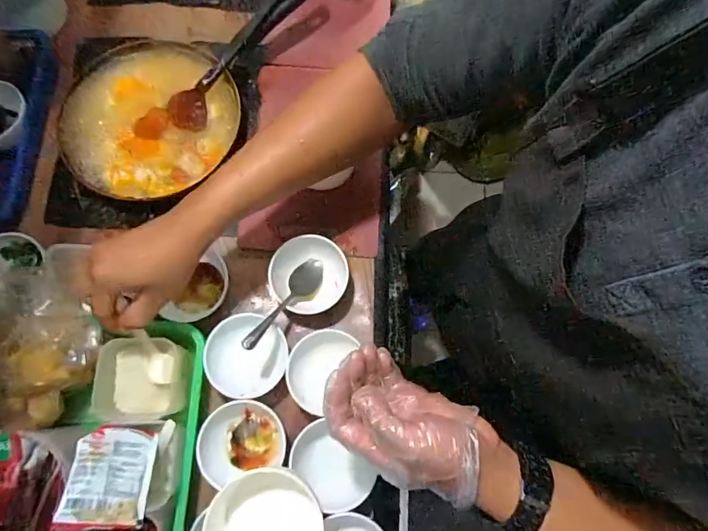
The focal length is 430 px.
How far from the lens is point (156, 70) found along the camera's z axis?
0.598m

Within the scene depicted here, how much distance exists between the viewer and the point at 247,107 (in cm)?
61.6

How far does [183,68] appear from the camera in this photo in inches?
23.70

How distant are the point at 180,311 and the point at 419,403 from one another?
31.2 cm

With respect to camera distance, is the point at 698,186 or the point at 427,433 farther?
the point at 427,433

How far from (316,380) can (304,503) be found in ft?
0.408

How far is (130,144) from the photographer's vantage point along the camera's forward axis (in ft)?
1.876

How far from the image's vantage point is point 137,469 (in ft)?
1.386

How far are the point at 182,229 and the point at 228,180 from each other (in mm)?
63

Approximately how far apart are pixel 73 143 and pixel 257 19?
0.959 ft

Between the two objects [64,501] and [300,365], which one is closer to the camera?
[64,501]

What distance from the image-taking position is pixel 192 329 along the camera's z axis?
1.618 ft

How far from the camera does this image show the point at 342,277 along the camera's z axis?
0.535 meters

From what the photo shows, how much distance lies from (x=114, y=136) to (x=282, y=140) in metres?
0.308

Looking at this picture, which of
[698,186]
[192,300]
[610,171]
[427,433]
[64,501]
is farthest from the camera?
[192,300]

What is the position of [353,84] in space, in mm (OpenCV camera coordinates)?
(-1, -171, 405)

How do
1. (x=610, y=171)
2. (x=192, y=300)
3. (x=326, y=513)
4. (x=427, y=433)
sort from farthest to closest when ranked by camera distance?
(x=192, y=300), (x=326, y=513), (x=427, y=433), (x=610, y=171)

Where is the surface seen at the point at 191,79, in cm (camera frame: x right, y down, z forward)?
(-22.9, -26.1, 60.0)

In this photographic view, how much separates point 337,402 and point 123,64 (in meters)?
0.553

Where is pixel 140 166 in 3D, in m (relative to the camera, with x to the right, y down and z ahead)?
(-0.284, -0.131, 0.565)

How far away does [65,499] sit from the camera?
375 millimetres

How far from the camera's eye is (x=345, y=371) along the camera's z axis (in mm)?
365

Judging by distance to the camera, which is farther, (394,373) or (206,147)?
(206,147)
